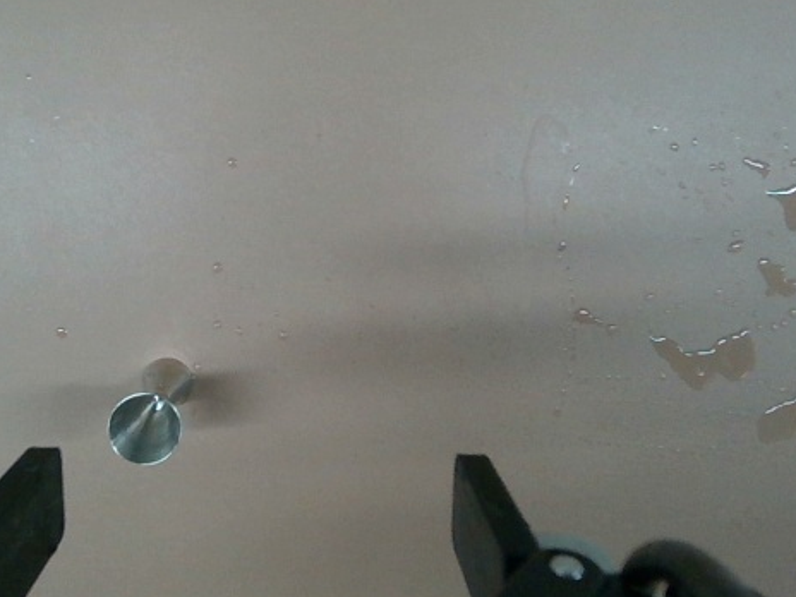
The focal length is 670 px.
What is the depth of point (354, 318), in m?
0.554
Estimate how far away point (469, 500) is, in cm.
14.1
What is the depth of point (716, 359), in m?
0.577
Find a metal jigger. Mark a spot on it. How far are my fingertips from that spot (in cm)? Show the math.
Where the fingertips would meet: pixel (258, 487), depth ~ 16.4 cm
Metal jigger: pixel (144, 424), depth ~ 43.5 cm
Ahead = object depth - fingertip depth = 43.5 - 16.4 = 27.1 cm
Right of the fingertips ~ -9.2 cm
Down from the fingertips ~ 6.2 cm
Straight-line distance = sqrt(ahead**2 + right**2 + down**2) = sqrt(27.1**2 + (-9.2)**2 + 6.2**2) = 29.3 cm
